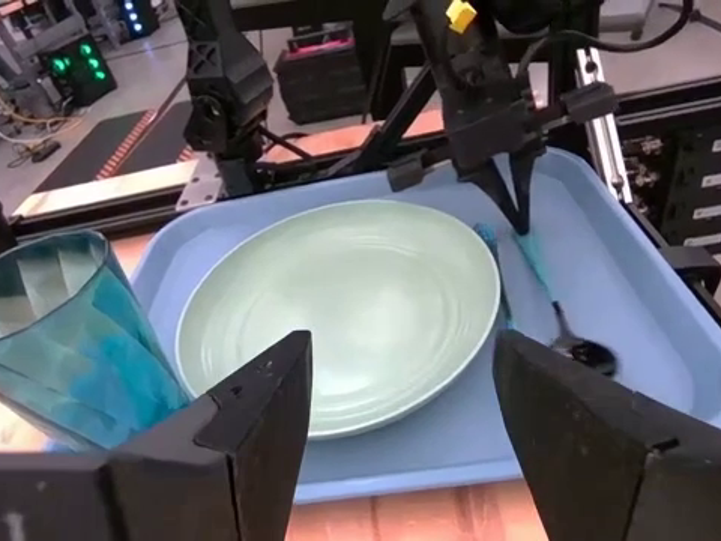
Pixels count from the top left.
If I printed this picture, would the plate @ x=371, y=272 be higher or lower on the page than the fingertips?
higher
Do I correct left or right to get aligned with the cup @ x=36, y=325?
left
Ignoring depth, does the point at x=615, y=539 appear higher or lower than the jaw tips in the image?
lower
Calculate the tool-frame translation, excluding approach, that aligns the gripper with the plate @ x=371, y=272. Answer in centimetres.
left by 0.1 cm, then down by 8.6 cm
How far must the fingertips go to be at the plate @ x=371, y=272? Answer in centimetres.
31.3 cm
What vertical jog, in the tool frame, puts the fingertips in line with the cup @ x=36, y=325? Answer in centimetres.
down by 3.8 cm
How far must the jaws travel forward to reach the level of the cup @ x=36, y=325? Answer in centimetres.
9.5 cm
